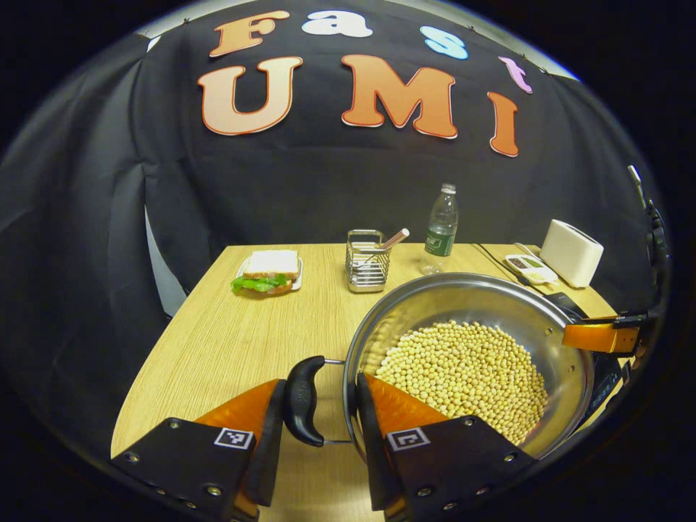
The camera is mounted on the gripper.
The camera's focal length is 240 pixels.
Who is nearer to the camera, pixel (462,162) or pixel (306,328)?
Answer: Pixel (306,328)
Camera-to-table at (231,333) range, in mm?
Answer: Approx. 328mm
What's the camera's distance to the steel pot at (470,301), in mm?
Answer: Approx. 261mm
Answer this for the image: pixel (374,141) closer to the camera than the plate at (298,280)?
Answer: Nope
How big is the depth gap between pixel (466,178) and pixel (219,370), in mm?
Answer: Approx. 426mm
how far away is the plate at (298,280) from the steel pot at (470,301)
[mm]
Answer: Approx. 327mm
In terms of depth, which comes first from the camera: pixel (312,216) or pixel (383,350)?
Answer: Pixel (383,350)
